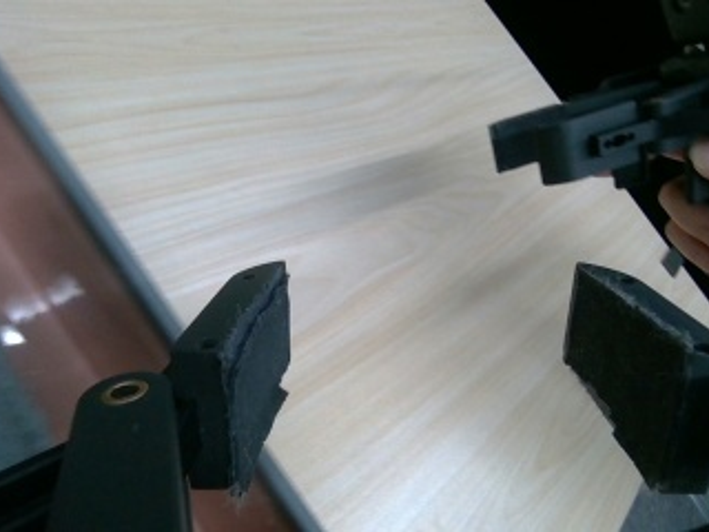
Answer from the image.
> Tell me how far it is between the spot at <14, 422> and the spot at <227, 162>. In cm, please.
roughly 18.5 centimeters
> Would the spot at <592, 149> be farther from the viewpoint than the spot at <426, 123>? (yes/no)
no
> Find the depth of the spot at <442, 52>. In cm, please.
roughly 46.3 centimeters
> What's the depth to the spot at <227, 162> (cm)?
roughly 29.0 centimeters
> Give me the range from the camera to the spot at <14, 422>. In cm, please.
roughly 13.8 centimeters
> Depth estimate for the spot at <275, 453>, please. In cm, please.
roughly 22.9 centimeters
